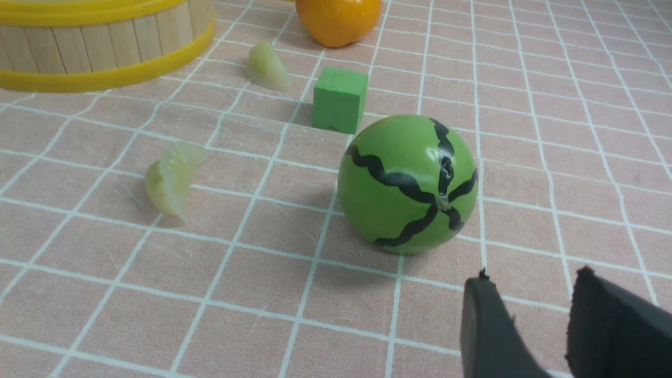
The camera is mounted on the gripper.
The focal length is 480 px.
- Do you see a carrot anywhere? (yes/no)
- No
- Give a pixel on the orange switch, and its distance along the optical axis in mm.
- Not in frame
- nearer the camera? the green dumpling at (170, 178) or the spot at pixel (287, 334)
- The spot at pixel (287, 334)
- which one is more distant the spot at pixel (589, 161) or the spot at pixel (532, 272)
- The spot at pixel (589, 161)
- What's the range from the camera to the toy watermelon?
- About 229 millimetres
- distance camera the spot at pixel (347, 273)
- About 266 millimetres
